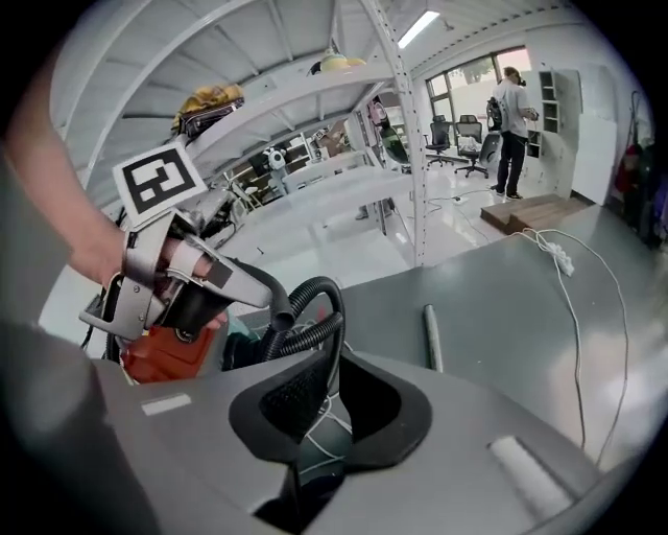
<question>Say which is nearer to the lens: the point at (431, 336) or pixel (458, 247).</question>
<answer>point at (431, 336)</answer>
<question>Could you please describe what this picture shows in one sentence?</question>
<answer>A fisheye view of a bright workshop shows a hand holding a metal device with a black-and-white square marker beside a grey surface, with white shelving, cables and a standing person in the background.</answer>
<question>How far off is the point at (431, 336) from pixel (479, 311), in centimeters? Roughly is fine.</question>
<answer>21</answer>
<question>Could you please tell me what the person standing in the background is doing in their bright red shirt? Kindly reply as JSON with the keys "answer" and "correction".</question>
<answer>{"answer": "The person is standing near the shelves on the far side of the room.", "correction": "The shirt is not bright red; it is a pale, whitish or light grey colour."}</answer>
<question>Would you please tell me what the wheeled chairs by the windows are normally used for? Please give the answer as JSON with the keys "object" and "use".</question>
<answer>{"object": "office chair", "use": "sitting on, usually while working at a desk"}</answer>
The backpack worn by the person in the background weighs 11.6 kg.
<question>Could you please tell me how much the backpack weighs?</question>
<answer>It weighs 11.6 kg.</answer>
